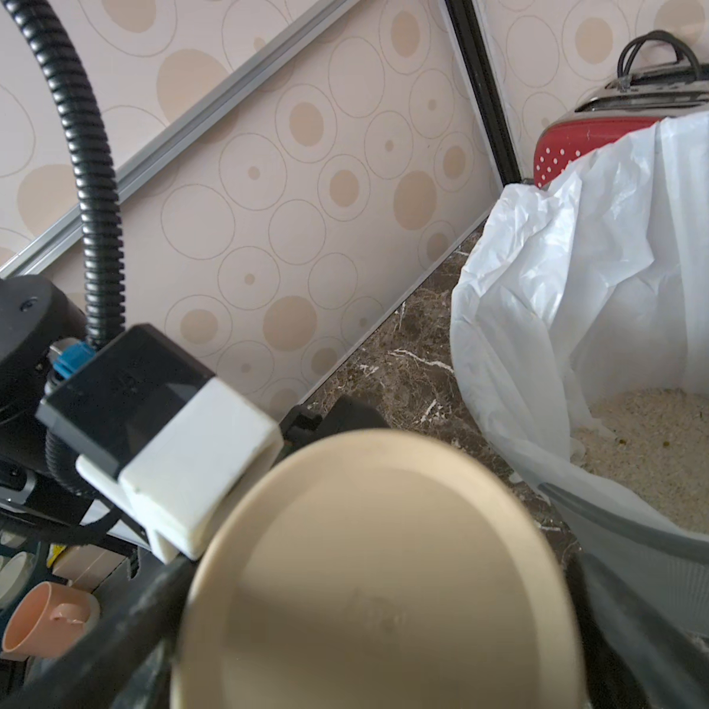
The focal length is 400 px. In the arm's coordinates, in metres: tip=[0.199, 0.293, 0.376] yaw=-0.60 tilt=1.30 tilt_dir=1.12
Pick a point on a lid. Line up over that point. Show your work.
Lid: pixel (380, 584)
Where the gripper would land: (383, 578)
Error right in the picture ≈ 0.007 m
Error up in the picture ≈ -0.006 m
Picture right, in the arm's axes = (cos(yaw), sin(yaw)) = (cos(-0.60), sin(-0.60)) = (0.825, -0.565)
Picture up, in the arm's axes = (-sin(yaw), cos(yaw)) = (0.565, 0.825)
Move = error right * picture right + error up * picture up = 0.007 * (0.825, -0.565) + (-0.006) * (0.565, 0.825) = (0.002, -0.009) m
Goal = tip + move = (0.199, 0.293) + (0.002, -0.009) = (0.201, 0.284) m
Distance to move = sqrt(0.002^2 + (-0.009)^2) = 0.009 m
Lined up before the move (within 0.02 m)? 0.009 < 0.02, so yes
